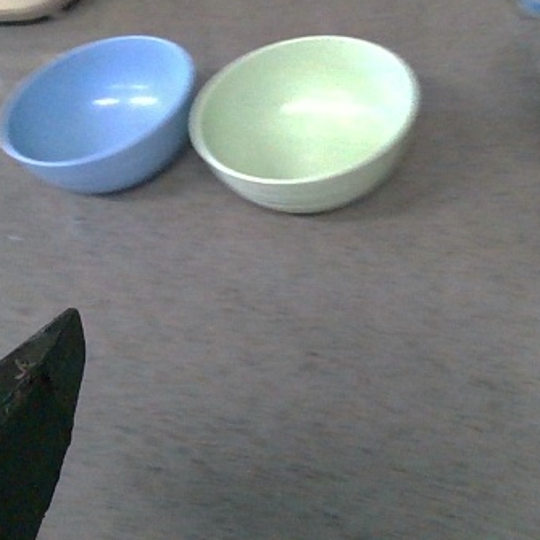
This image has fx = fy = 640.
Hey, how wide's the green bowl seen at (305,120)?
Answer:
0.128 meters or so.
